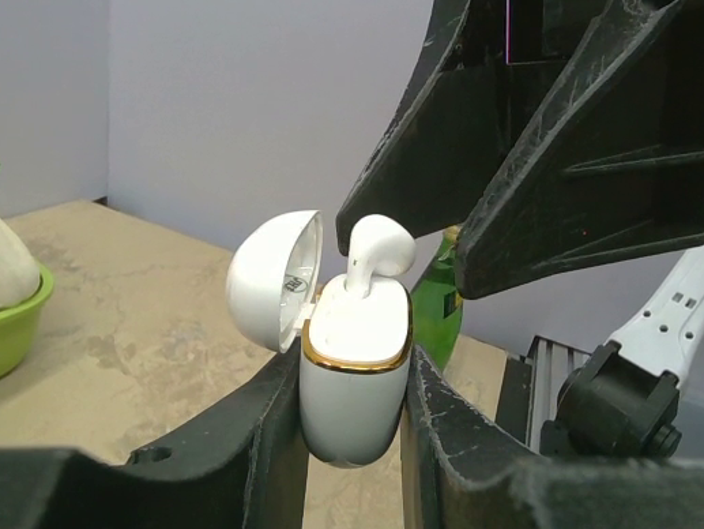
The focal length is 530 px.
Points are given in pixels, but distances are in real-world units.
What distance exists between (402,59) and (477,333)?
0.390 meters

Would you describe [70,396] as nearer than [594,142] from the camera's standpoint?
No

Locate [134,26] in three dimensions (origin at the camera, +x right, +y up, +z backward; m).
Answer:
(-0.322, 0.352, -0.807)

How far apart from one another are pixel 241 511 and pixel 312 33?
0.725m

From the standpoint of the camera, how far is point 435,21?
0.173m

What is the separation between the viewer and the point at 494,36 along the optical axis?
0.554 ft

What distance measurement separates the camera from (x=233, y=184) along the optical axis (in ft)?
2.717

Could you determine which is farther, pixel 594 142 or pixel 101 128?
pixel 101 128

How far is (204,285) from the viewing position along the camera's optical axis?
0.699 metres

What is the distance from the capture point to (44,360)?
514 mm

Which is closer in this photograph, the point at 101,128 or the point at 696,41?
the point at 696,41

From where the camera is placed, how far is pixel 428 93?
0.518 ft

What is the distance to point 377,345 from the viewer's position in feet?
0.350

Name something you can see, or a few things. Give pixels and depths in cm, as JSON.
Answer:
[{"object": "charging case", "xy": [353, 382], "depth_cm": 9.9}, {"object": "lid", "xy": [271, 282], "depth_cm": 11.0}]

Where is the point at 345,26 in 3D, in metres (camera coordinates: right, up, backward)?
(-0.008, 0.306, -0.688)

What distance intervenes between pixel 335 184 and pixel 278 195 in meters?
0.096

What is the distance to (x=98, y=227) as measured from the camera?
789 mm
